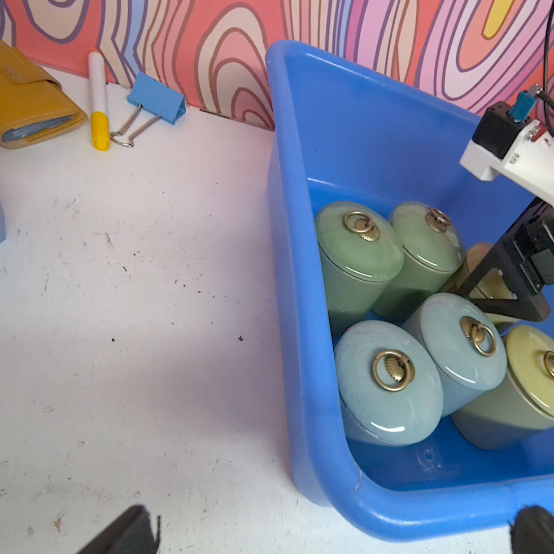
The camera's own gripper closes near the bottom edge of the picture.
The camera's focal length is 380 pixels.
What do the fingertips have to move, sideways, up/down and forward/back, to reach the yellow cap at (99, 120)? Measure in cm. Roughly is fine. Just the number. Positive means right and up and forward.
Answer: (-22, 8, 34)
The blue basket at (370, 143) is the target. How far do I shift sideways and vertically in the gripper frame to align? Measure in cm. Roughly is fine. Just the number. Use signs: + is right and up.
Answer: (4, 5)
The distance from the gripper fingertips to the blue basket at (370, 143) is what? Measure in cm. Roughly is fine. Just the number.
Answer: 42
